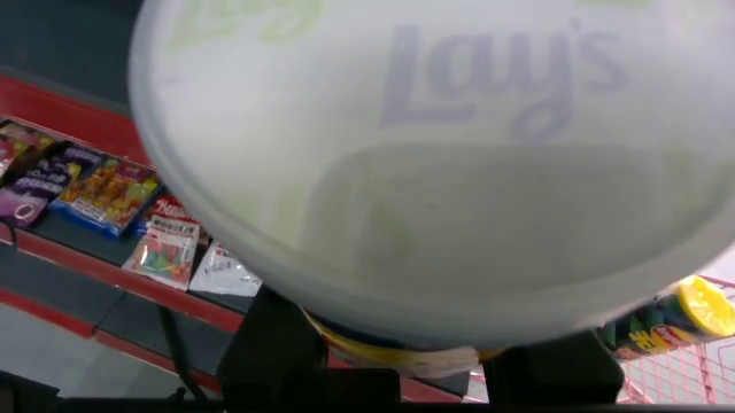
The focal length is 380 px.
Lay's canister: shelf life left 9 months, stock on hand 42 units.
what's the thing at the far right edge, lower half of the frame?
A canister with a yellow lid.

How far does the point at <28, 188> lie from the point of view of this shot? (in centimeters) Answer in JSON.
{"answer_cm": 74.0}

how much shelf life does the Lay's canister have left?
The Lay's canister has 9 months of shelf life left.

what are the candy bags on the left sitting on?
A dark shelf with red edging.

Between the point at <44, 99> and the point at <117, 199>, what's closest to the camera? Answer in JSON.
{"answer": "point at <44, 99>"}

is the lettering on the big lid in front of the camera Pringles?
No, it says Lay's.

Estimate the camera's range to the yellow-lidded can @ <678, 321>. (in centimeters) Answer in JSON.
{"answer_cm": 42.9}

